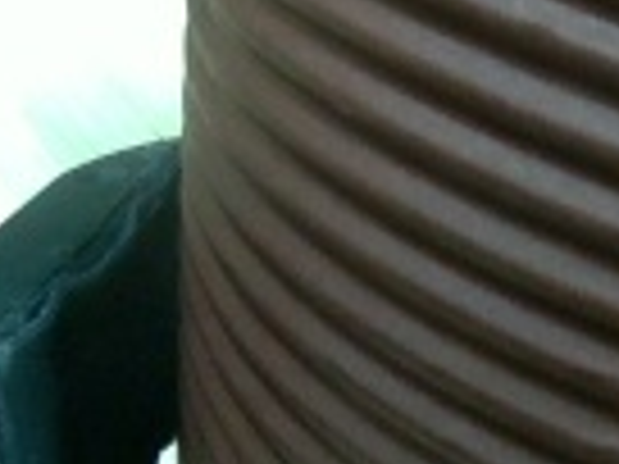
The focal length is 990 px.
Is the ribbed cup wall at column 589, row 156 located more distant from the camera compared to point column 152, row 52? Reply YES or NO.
NO

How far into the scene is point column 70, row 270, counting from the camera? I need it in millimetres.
I'd say 76 millimetres.

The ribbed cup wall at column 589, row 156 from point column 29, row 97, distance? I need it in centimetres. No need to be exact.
The distance is about 21 centimetres.

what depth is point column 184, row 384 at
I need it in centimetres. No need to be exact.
8 centimetres from the camera.

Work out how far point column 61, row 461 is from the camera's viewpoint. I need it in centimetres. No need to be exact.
8 centimetres from the camera.

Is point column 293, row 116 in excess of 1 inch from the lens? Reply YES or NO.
YES

